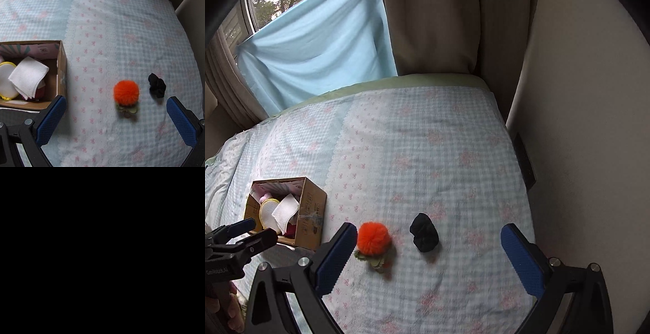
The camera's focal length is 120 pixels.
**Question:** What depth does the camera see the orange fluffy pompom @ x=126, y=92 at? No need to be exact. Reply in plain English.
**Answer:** Around 12 inches.

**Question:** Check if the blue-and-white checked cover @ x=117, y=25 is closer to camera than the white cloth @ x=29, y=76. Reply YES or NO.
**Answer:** NO

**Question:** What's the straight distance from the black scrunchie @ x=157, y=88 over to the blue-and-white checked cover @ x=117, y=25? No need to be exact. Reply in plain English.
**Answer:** Just about 11 inches.

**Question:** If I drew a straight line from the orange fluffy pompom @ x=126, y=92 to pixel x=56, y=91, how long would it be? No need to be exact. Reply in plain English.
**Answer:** Best guess: 8 inches.

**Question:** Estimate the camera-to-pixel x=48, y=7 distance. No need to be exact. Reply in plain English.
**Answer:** Approximately 15 inches.

